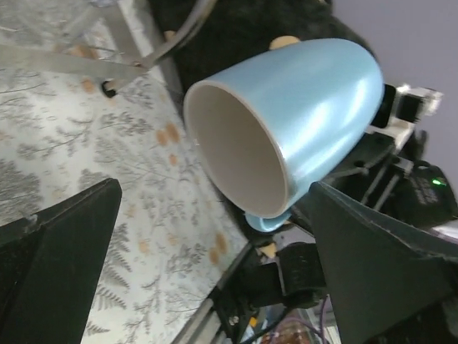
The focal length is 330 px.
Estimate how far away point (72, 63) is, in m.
0.297
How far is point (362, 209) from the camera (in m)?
0.107
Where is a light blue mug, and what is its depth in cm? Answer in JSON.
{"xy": [272, 122], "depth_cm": 14.1}
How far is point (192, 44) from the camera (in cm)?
56.2
